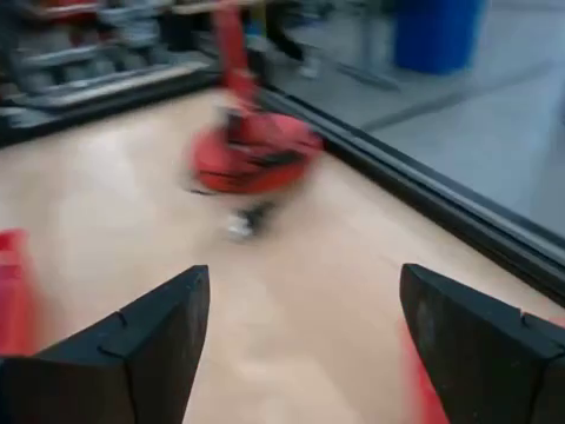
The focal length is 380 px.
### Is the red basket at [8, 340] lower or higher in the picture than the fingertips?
lower

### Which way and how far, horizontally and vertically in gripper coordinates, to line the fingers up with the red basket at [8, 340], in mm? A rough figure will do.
left: 163 millimeters and down: 93 millimeters

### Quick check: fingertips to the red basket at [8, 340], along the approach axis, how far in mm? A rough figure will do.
around 86 millimeters

